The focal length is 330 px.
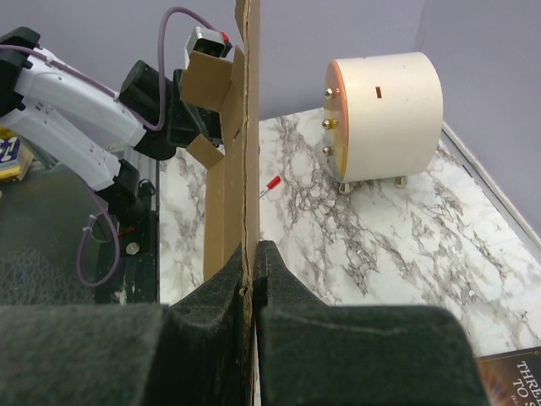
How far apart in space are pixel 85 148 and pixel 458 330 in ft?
2.133

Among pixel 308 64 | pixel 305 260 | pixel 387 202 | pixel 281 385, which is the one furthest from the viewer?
pixel 308 64

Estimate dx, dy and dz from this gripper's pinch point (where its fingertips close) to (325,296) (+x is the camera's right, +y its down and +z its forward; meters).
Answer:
(0.105, 0.149, 0.458)

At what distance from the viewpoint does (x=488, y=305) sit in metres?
0.565

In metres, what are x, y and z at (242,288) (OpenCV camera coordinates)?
(-0.008, 0.023, 0.091)

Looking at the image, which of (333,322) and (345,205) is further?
(345,205)

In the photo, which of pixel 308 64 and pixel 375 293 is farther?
pixel 308 64

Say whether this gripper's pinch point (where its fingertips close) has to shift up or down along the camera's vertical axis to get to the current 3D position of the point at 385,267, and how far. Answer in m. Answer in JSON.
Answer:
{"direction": "down", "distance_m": 0.101}

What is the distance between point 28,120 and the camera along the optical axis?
19.56 inches

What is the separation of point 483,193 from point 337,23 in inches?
20.53

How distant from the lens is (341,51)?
866mm

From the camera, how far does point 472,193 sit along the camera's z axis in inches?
27.90

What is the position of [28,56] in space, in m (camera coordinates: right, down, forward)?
(-0.338, -0.205, 0.455)

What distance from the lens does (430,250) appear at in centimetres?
63.8

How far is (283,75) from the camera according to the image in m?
0.885

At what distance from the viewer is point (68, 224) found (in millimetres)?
776

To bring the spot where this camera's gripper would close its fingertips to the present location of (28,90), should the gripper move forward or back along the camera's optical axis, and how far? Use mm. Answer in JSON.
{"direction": "forward", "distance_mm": 315}

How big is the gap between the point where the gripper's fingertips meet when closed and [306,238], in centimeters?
54.5

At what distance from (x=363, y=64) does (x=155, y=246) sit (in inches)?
21.72

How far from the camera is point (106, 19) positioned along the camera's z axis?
2.285 ft

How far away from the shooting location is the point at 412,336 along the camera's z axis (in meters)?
0.032

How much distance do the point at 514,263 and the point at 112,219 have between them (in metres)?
0.831

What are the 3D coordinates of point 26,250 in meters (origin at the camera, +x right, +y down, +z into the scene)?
(-0.556, 0.104, 0.744)

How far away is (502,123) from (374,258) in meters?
0.382

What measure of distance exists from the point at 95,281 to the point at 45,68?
411 millimetres

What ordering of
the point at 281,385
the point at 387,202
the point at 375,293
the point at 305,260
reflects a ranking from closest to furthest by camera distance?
the point at 281,385 → the point at 375,293 → the point at 305,260 → the point at 387,202

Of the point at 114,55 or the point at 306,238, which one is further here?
the point at 114,55
